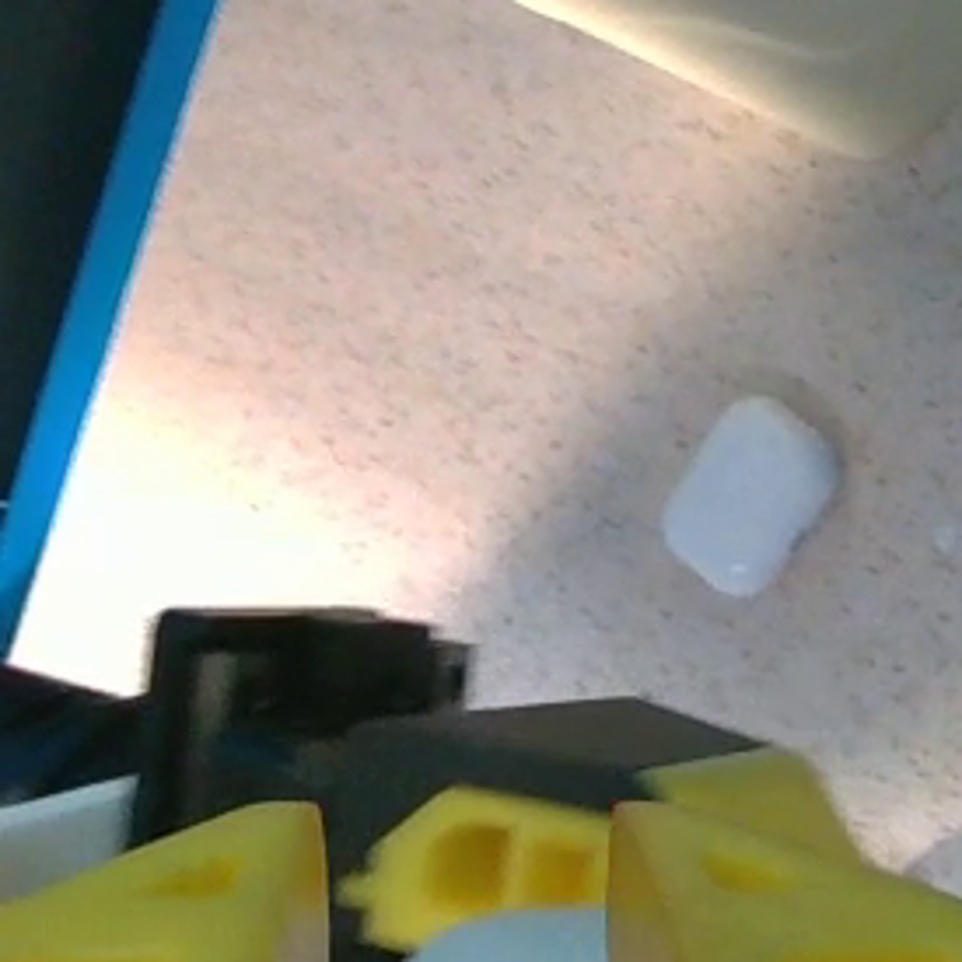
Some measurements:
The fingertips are 0.32 meters off the table.
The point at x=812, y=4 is 0.09 meters above the table.
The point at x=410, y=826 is 0.27 meters above the table.
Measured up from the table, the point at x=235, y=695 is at 0.27 meters.
